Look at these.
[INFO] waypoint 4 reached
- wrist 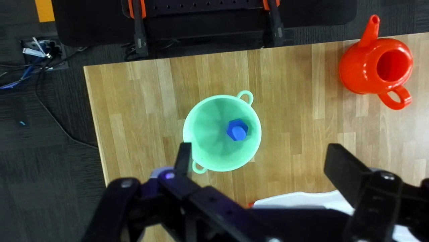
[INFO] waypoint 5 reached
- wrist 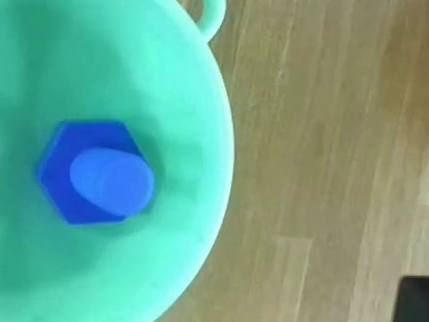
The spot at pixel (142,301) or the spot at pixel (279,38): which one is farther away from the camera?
the spot at pixel (279,38)
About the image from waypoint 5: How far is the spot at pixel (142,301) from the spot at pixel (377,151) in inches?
5.9 inches
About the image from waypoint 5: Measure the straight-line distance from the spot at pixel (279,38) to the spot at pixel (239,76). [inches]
1.0 inches
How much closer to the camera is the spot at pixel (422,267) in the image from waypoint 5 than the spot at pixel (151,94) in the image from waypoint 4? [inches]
5.3 inches
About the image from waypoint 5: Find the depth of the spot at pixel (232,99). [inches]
13.6 inches
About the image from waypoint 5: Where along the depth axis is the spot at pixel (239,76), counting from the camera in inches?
13.6 inches
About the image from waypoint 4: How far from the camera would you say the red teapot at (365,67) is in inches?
17.7 inches
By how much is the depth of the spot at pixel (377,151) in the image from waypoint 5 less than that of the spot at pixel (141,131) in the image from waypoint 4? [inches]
6.5 inches
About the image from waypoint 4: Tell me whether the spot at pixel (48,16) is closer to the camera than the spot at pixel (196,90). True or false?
false
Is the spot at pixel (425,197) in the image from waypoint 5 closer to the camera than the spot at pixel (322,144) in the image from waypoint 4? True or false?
true
